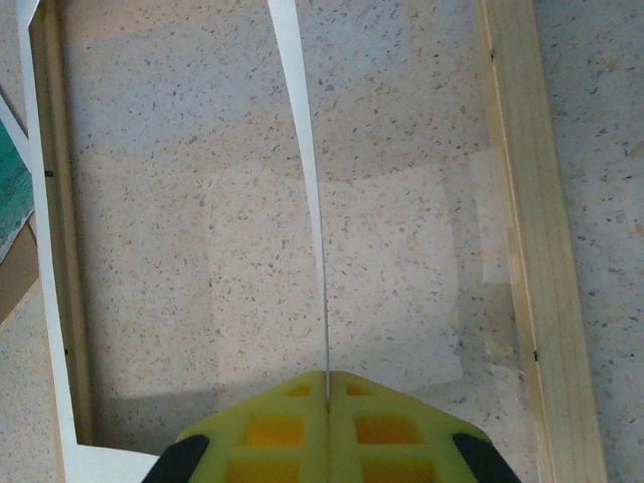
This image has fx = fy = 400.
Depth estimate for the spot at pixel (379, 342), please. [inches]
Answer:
About 8.2 in.
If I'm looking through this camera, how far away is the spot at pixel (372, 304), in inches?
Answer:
About 8.3 in.
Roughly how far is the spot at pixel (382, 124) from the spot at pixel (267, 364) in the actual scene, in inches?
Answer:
About 6.1 in.
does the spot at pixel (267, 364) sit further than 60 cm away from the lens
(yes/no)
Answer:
No.
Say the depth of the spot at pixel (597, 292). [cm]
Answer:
About 16.8 cm.
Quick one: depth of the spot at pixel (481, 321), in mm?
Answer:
About 188 mm.
